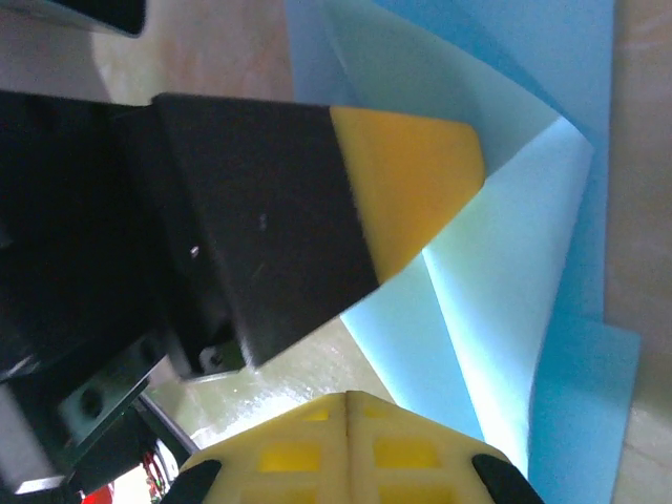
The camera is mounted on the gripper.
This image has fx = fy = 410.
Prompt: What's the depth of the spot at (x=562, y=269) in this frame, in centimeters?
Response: Somewhere near 9.5 centimeters.

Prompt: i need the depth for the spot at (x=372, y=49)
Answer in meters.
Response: The camera is 0.117 meters from the spot at (x=372, y=49).

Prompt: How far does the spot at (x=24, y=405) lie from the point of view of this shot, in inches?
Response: Approximately 2.7 inches.

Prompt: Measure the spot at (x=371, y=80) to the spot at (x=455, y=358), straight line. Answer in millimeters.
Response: Close to 87 millimeters.

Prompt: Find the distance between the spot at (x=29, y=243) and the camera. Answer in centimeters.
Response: Approximately 6.7 centimeters.

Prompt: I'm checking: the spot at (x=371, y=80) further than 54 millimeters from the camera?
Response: yes

